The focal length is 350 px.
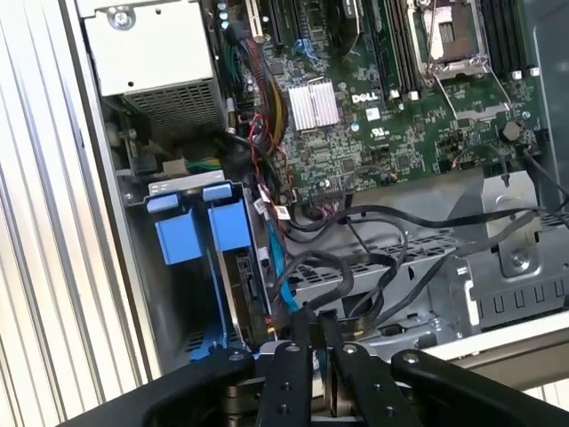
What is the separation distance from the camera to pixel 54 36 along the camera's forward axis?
33.7cm

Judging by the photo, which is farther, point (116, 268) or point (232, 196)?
point (116, 268)

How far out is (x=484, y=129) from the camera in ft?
1.249

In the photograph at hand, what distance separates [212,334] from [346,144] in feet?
0.735

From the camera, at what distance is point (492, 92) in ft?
1.243

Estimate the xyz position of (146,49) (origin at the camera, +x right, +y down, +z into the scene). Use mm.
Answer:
(-76, -94, 194)

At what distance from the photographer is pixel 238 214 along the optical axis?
8.32 inches

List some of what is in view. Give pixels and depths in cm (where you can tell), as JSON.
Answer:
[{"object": "thin light-blue data wire", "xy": [277, 271]}, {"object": "green motherboard", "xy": [356, 141], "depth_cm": 36.4}]

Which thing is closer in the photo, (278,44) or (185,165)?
(185,165)

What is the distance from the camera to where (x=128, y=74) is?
0.192 meters

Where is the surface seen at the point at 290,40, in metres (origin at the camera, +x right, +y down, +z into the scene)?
(0.006, -0.178, 0.351)

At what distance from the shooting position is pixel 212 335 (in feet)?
0.874

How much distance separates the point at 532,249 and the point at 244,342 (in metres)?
0.256

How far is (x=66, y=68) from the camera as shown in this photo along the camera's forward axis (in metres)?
0.339

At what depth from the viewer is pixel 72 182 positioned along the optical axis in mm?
340

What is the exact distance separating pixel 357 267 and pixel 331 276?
0.088 ft

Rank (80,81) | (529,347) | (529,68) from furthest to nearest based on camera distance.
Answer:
(529,68) > (529,347) > (80,81)

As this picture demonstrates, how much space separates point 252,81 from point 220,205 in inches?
7.16
